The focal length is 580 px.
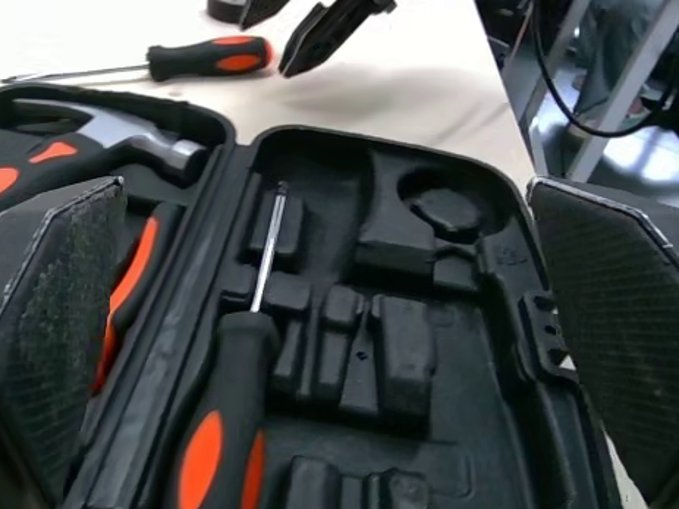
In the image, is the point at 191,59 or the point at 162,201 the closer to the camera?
the point at 162,201

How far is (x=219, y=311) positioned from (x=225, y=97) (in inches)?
8.86

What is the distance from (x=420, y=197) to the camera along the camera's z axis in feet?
0.992

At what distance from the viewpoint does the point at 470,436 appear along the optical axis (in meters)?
0.209

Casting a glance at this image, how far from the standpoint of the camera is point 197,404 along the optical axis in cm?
17.7

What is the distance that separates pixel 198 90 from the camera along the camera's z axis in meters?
0.395

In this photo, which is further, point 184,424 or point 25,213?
point 184,424

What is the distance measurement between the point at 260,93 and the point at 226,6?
133 millimetres

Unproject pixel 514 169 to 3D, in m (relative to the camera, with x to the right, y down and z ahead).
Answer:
(0.112, -0.055, 0.380)

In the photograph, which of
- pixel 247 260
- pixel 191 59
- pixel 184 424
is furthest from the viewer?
pixel 191 59

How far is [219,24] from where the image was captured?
1.626 feet

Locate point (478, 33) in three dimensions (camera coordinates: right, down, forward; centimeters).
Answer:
(14.2, -22.6, 59.3)

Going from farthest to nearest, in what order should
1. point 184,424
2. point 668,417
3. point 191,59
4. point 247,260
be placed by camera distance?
point 191,59 > point 247,260 > point 184,424 > point 668,417

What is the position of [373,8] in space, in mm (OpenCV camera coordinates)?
(21, -159, 370)

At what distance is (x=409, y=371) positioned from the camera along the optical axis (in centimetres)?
20.3

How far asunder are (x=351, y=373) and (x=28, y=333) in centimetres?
15.8

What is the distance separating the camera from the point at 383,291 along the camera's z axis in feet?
0.843

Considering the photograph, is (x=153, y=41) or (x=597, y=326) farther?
(x=153, y=41)

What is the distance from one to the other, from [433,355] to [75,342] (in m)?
0.155

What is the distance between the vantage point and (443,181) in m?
0.311

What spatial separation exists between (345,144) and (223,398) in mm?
172

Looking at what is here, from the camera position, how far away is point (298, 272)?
25.5 centimetres

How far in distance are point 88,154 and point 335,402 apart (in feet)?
0.523
